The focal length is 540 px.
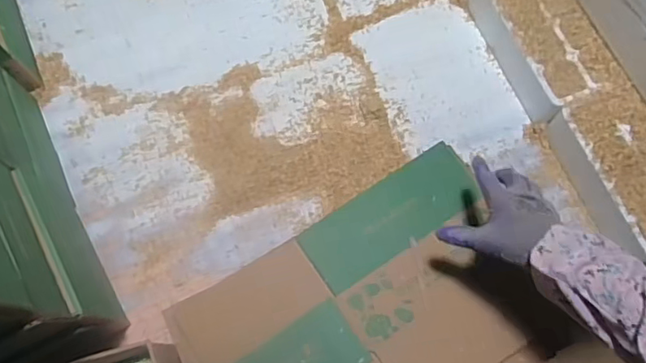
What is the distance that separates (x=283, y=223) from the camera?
2.535 feet

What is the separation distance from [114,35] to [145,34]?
0.153 feet

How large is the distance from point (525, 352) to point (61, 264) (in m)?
0.56

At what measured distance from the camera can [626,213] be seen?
0.70 m

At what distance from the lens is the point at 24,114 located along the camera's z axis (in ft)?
2.49

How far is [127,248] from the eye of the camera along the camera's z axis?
764 millimetres

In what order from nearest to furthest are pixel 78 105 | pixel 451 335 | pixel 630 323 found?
1. pixel 630 323
2. pixel 451 335
3. pixel 78 105

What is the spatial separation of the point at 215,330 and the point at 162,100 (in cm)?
37.0

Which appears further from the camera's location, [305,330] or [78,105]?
[78,105]

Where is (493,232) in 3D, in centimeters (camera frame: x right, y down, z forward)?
(17.4, 5.4, 55.1)

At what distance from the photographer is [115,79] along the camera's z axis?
856mm

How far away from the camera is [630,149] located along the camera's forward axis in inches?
28.87

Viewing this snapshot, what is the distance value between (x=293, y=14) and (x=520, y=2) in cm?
34.1

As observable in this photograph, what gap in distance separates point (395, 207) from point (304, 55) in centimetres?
31.0

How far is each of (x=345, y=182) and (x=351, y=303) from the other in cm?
19.4

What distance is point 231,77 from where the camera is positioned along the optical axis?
852 mm

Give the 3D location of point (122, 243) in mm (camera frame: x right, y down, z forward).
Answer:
(-287, 90, 766)

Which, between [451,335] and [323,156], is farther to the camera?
[323,156]

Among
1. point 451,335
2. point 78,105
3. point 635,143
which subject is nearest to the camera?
point 451,335

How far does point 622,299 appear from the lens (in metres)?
0.46

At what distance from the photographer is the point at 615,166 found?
2.371 feet

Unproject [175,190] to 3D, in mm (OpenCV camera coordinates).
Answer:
(-216, 15, 796)
